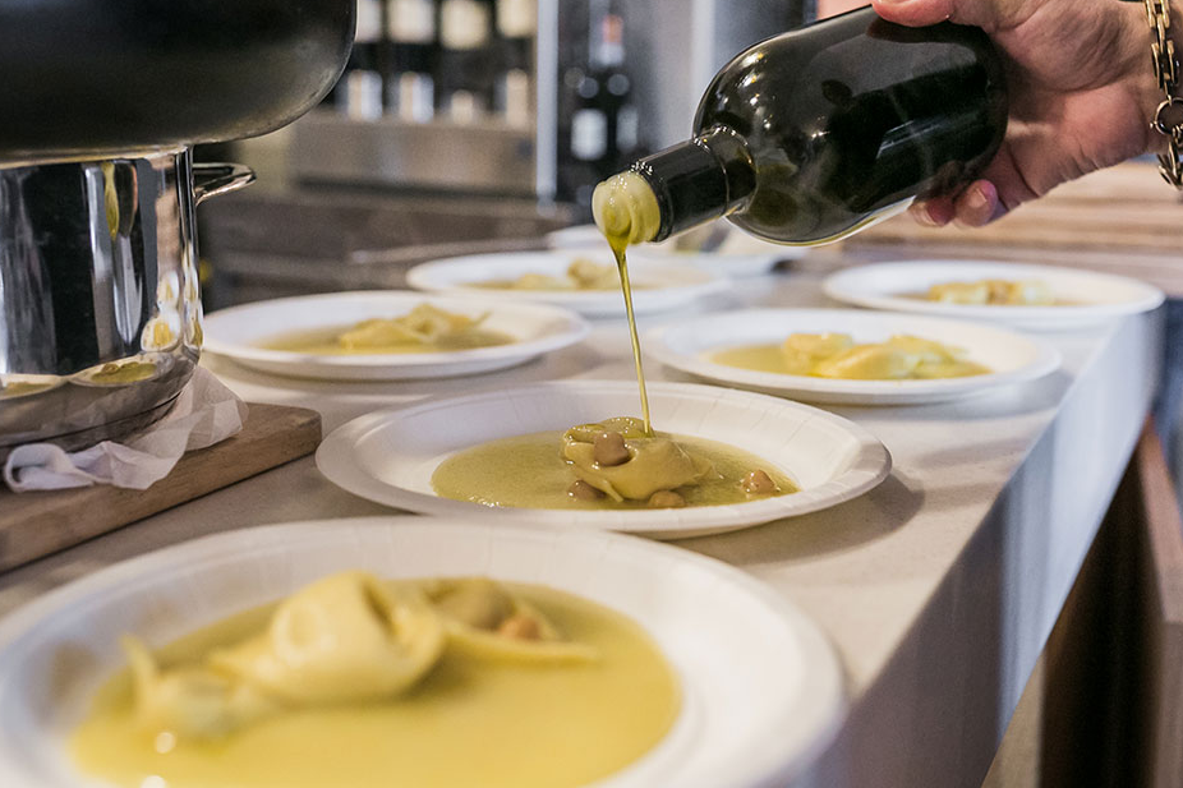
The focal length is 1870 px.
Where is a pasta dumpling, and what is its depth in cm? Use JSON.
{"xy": [295, 658], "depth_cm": 57.7}
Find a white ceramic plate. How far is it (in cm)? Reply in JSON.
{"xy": [566, 404], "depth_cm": 86.1}
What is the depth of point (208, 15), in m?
0.659
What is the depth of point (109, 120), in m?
0.654
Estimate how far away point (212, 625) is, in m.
0.619
